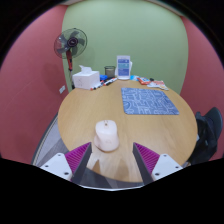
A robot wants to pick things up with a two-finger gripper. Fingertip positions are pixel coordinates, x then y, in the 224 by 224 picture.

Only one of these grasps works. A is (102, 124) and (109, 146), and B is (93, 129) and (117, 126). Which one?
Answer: B

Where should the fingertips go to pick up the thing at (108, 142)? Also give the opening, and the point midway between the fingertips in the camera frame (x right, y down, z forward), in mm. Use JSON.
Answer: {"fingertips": [[91, 139], [118, 131]], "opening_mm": 89, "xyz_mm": [-20, 73, 260]}

